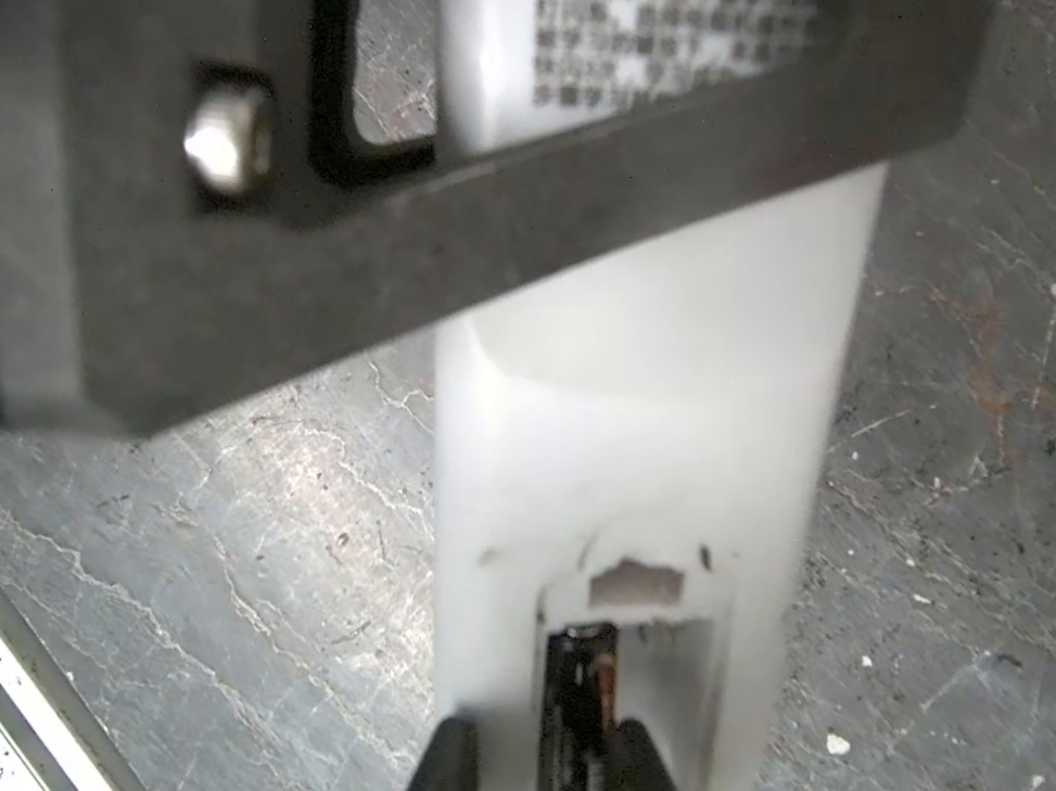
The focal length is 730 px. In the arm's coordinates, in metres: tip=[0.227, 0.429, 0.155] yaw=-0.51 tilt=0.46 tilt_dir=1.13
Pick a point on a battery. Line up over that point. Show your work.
Battery: pixel (580, 684)
Going straight down, the gripper lands at: (538, 747)
Offset right in the image ≈ 0.005 m
Offset up in the image ≈ 0.007 m
Image right, in the arm's axes = (cos(yaw), sin(yaw)) = (cos(-0.51), sin(-0.51)) = (0.873, -0.488)
Image up, in the arm's axes = (-sin(yaw), cos(yaw)) = (0.488, 0.873)
Move = offset right · image right + offset up · image up = 0.005 · (0.873, -0.488) + 0.007 · (0.488, 0.873) = (0.008, 0.004) m
Target = tip + move = (0.227, 0.429) + (0.008, 0.004) = (0.235, 0.433) m
Distance to move = √(0.008² + 0.004²) = 0.009 m
Lined up before the move (within 0.02 m)? 0.009 < 0.02, so yes
